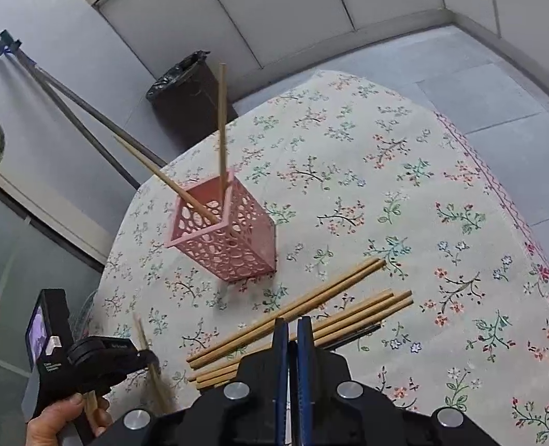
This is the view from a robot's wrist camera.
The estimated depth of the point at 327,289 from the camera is thirty centimetres.
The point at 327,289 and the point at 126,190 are seventy-seven centimetres apart.
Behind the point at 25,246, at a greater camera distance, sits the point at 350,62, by sixty-seven centimetres.
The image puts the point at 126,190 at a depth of eighty-seven centimetres.
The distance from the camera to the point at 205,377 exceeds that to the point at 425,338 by seven centimetres.
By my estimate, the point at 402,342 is twenty-four centimetres from the camera.
